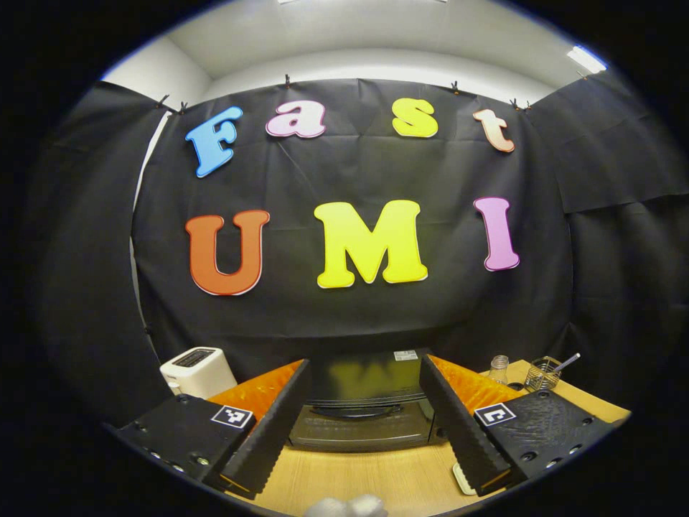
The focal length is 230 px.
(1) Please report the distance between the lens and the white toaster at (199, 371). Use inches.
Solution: ~14.5 in.
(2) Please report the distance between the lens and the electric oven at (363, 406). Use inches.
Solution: ~9.8 in.
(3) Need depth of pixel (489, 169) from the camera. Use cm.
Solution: ~67.8 cm.
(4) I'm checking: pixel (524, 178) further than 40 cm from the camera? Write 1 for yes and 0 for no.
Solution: 1
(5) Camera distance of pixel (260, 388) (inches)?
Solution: ~3.8 in.
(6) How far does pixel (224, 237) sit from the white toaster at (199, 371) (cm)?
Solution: ~43.0 cm.
